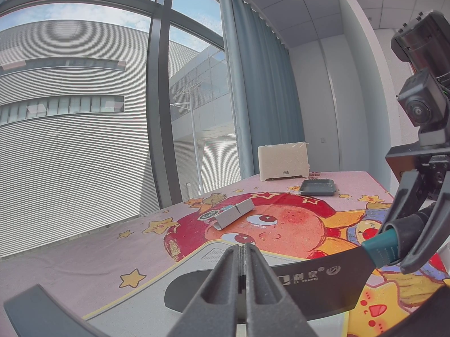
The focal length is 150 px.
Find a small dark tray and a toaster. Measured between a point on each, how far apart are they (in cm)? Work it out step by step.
Small dark tray: pixel (312, 187), depth ≈ 40.8 cm
Toaster: pixel (285, 160), depth ≈ 63.2 cm
Gap across the image ≈ 9.6 cm
Depth gap = 63.2 − 40.8 = 22.4 cm
Distance = √(gap across the image² + depth gap²) = √(9.6² + 22.4²) = 24.4 cm
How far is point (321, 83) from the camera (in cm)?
225.0
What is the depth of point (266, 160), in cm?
64.2
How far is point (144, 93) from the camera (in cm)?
70.4
